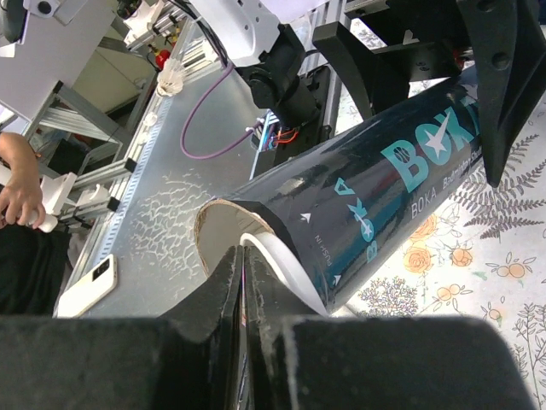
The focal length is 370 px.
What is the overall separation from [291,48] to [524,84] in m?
0.32

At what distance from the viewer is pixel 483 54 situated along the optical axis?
199 mm

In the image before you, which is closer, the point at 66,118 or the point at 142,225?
the point at 142,225

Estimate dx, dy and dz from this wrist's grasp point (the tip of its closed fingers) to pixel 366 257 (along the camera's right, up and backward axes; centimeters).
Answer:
(4.8, -0.1, -0.1)

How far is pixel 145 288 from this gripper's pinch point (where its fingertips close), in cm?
50.6

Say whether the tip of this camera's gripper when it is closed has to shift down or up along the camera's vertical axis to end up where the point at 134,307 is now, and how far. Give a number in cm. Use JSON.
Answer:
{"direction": "down", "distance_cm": 14.8}

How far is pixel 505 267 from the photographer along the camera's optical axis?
33.4 centimetres

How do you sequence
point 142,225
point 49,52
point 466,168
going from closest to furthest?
1. point 466,168
2. point 142,225
3. point 49,52

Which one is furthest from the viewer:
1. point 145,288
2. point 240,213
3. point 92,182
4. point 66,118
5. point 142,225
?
point 66,118

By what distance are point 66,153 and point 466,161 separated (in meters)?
2.91

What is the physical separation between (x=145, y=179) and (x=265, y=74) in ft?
1.42

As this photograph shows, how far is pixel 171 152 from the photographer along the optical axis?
788 millimetres

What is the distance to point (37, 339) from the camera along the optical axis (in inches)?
1.25

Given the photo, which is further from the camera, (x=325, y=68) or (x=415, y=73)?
(x=325, y=68)

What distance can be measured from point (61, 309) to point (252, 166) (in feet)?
1.59

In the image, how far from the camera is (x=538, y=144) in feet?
1.22

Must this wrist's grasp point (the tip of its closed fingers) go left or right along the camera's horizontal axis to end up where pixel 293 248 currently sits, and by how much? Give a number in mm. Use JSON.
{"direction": "right", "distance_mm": 19}

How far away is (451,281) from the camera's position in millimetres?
352

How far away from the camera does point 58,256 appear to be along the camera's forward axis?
0.93 meters

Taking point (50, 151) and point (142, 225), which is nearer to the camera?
point (142, 225)

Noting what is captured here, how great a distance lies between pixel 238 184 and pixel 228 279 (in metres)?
0.50

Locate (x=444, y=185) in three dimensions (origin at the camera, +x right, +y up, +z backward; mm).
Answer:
(88, 10, -197)

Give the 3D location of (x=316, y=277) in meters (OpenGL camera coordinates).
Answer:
(0.015, -0.025, -0.132)

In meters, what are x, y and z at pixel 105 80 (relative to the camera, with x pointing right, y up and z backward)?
(-1.341, 0.993, -2.856)

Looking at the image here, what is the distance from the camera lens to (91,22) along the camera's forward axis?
2.31m

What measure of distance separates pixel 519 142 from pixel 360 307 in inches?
9.00

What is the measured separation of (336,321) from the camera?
0.04m
